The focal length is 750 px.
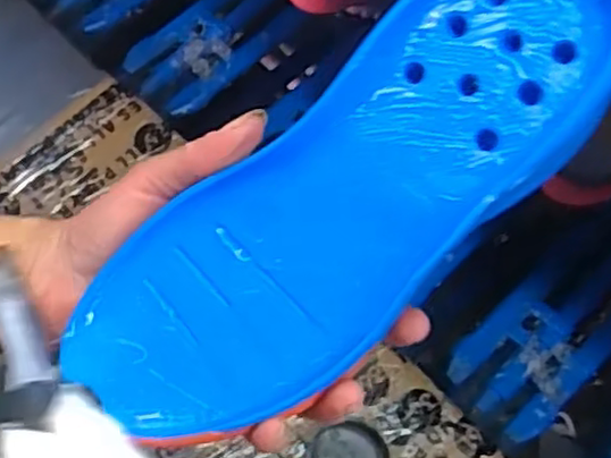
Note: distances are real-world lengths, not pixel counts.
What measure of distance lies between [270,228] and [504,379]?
403mm

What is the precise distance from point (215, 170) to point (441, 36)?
93mm

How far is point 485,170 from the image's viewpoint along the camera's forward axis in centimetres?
26.8

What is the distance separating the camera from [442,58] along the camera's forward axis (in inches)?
10.72

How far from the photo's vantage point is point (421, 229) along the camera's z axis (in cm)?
27.3

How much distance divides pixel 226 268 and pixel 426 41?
110mm

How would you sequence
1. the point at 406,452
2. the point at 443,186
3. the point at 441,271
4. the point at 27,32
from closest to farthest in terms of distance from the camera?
the point at 443,186
the point at 406,452
the point at 441,271
the point at 27,32

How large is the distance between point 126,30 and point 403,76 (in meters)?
0.565

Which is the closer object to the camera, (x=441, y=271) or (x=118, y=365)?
(x=118, y=365)

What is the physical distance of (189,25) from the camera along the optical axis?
0.757m

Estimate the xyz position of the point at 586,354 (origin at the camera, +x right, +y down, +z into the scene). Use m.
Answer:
(0.231, 0.105, 0.649)

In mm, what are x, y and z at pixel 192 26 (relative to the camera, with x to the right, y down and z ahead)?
(-114, -203, 757)

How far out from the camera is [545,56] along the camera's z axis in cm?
26.6

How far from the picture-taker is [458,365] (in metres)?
0.644

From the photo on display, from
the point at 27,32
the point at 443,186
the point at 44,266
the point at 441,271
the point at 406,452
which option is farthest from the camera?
the point at 27,32

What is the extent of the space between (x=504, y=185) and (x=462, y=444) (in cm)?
36.0

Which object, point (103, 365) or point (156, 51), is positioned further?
point (156, 51)

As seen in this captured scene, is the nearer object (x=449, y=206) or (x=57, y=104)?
(x=449, y=206)

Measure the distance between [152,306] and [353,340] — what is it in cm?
7.9

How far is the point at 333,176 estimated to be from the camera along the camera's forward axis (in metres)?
0.279

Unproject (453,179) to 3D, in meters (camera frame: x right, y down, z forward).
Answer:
(0.051, -0.017, 0.270)

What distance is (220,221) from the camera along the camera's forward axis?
28.7 cm

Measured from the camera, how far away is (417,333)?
0.280 meters
